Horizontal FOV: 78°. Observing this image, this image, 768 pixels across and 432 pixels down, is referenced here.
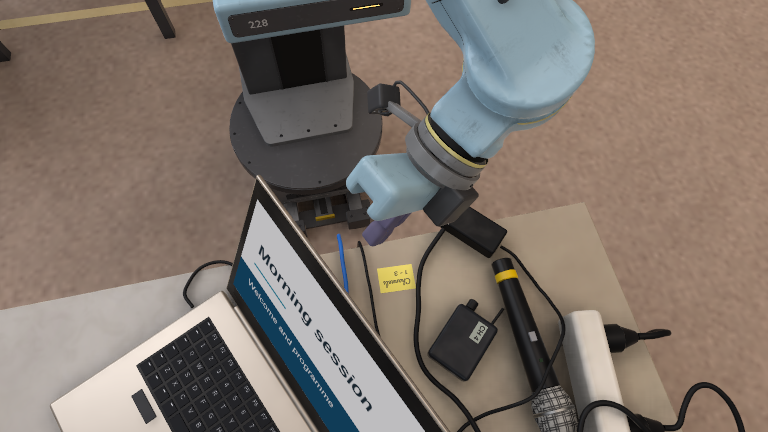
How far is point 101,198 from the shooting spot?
1.498 meters

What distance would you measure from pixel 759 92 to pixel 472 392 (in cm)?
186.4

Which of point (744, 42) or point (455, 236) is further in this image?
point (744, 42)

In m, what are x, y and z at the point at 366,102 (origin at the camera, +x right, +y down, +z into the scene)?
(-0.051, -0.332, 1.378)

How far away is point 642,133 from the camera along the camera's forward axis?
5.480ft

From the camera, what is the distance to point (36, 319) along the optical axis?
2.055 ft

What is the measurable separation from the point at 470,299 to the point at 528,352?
9.9 cm

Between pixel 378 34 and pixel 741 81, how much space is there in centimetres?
138.6

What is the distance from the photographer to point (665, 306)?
1425 millimetres

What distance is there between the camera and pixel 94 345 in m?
0.616

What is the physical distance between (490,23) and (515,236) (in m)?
0.446

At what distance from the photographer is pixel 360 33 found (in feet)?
5.926

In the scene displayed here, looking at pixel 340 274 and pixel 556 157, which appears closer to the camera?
pixel 340 274

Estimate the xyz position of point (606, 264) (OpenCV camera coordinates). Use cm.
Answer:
(32.4, 7.1, 68.6)

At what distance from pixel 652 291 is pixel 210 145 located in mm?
1491

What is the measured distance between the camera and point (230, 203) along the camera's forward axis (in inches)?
59.34

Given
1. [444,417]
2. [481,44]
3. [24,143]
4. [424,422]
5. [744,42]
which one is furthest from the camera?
[744,42]

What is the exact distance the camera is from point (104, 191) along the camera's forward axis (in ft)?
4.948

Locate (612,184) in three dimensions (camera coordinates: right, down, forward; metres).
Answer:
(0.769, -0.106, 1.585)

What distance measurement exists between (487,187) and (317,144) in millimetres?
594

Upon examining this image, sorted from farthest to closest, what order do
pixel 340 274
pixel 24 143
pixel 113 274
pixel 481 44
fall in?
pixel 24 143, pixel 113 274, pixel 340 274, pixel 481 44

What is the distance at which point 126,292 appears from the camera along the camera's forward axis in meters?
0.645
